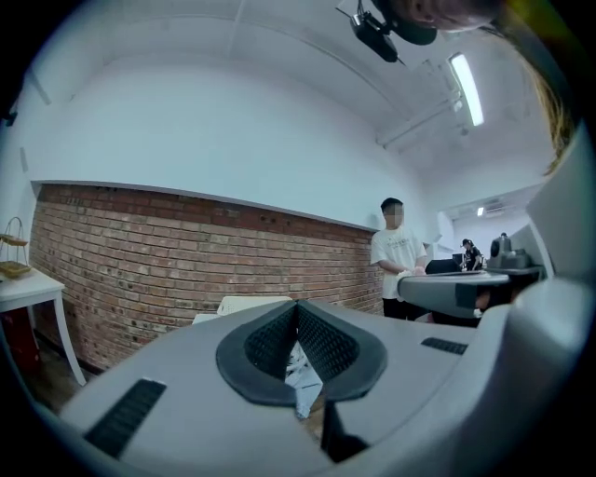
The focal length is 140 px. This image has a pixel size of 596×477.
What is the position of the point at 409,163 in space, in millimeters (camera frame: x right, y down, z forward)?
(2283, -1451, 2188)

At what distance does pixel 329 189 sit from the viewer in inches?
41.09

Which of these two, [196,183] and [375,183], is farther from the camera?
[375,183]

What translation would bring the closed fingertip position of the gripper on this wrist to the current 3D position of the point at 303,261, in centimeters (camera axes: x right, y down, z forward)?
(4.5, 13.7, 90.8)

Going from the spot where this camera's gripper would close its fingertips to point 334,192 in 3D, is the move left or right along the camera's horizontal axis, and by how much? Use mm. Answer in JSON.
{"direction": "right", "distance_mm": 301}

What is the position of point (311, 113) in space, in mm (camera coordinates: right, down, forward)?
(150, -1174, 1090)

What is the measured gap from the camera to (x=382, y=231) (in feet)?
3.746

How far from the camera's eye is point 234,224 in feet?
2.765

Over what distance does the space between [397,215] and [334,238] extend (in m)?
0.619

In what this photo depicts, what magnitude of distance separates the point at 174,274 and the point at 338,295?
1.198 metres

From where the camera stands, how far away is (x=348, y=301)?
1.162 meters

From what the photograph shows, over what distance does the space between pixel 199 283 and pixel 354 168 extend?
156.8 centimetres

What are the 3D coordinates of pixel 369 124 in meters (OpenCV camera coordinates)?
(1.087, -1.649, 1.617)

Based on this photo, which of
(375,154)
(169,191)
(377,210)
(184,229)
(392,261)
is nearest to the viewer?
(169,191)

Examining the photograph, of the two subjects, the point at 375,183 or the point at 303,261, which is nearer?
the point at 303,261

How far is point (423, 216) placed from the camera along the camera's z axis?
205.4cm

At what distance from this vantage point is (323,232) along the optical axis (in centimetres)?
113.8

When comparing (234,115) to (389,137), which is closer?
(234,115)

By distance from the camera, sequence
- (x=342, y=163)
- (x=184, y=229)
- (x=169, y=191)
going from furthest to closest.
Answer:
(x=342, y=163), (x=184, y=229), (x=169, y=191)

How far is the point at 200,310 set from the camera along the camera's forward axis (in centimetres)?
67.7

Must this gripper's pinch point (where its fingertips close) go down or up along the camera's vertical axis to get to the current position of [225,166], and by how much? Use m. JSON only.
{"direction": "up", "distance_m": 0.454}

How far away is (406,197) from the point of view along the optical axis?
1.762 meters

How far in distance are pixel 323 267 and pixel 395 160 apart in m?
2.118

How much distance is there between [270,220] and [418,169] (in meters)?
3.504

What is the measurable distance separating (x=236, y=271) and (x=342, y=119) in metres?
1.870

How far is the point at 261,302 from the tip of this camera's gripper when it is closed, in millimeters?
687

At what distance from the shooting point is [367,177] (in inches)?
52.02
